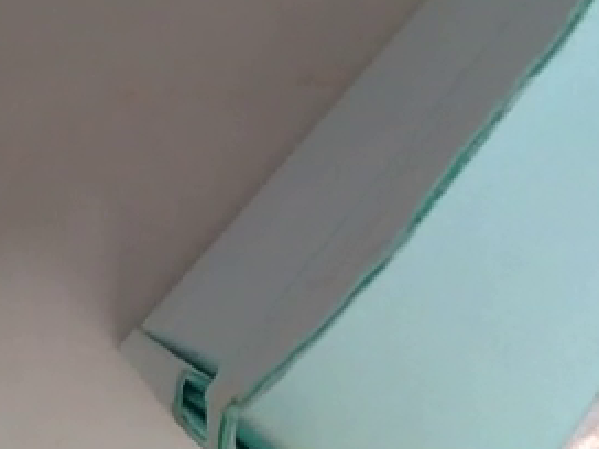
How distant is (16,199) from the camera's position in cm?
19.9

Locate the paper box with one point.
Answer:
(540, 183)

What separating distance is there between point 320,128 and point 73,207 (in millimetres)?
62

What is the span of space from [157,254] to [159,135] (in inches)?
1.13

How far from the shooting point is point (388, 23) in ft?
0.731

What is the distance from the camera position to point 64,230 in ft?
0.658

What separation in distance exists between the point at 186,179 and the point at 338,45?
0.170 feet

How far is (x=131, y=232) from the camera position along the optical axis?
0.204 meters

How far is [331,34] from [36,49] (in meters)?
0.073

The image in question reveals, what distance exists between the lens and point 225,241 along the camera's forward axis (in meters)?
0.203

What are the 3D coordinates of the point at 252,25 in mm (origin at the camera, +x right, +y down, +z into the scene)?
(-12, -50, 215)

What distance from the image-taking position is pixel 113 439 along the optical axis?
0.200 m

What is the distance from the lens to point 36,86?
201 millimetres

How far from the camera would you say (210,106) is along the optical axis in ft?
0.691

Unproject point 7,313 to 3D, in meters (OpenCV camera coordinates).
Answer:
(-0.068, 0.021, 0.196)
